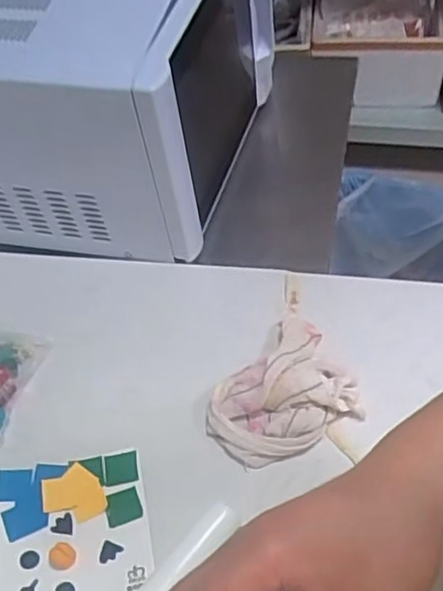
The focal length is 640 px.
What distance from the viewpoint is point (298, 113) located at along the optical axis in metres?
1.149

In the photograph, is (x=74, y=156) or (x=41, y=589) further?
(x=74, y=156)

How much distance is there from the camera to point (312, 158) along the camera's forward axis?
3.984 ft

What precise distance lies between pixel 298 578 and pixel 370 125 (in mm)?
1817

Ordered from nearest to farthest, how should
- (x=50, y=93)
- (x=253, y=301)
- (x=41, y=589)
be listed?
(x=41, y=589) → (x=50, y=93) → (x=253, y=301)

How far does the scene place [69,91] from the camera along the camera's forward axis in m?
0.719

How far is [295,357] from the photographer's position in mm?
717

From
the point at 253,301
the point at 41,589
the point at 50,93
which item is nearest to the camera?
the point at 41,589

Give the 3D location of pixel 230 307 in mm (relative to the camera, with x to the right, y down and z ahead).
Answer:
(12, 19, 818)

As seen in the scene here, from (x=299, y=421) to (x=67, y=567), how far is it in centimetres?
28.3

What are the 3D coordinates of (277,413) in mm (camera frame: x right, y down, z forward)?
(60, 129, 677)

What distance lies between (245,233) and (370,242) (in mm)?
304

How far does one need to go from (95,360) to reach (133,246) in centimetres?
17.7

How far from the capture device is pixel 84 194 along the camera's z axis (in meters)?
0.831

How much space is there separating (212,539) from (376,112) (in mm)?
1551

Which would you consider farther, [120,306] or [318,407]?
[120,306]

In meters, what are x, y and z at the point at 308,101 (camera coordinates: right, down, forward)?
(0.149, -0.309, 1.146)

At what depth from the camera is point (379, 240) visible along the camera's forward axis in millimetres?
1352

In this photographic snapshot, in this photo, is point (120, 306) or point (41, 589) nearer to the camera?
point (41, 589)

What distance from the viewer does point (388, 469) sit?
0.890 feet

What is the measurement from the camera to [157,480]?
676mm

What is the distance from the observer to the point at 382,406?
69.7cm

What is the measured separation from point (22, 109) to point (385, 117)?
1359 millimetres
